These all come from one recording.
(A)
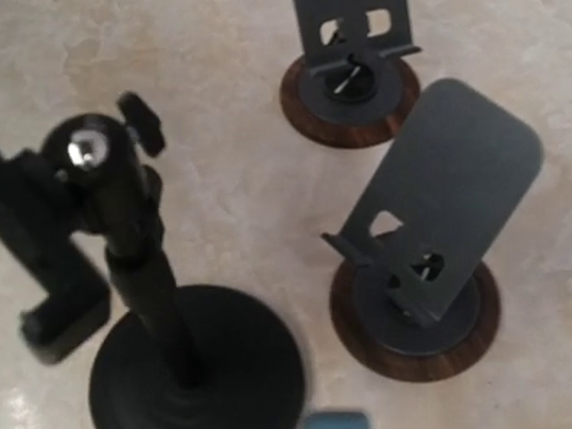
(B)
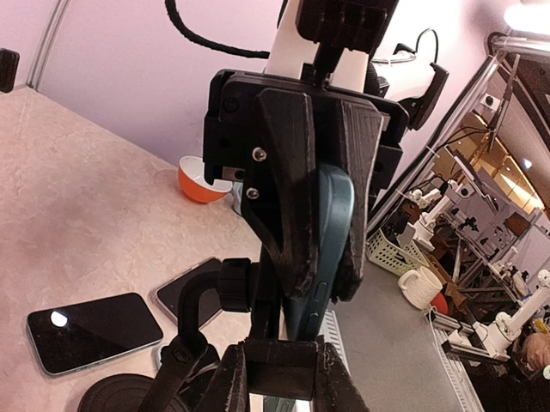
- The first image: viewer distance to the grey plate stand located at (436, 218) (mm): 329
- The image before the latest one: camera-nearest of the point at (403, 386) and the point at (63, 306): point at (63, 306)
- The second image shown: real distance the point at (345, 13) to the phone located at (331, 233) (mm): 79
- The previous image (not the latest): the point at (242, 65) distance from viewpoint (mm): 516
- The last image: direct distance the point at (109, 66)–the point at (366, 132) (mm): 726
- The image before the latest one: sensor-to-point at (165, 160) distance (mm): 472
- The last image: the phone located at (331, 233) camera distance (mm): 81
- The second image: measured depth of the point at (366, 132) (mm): 111
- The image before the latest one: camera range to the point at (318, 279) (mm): 415
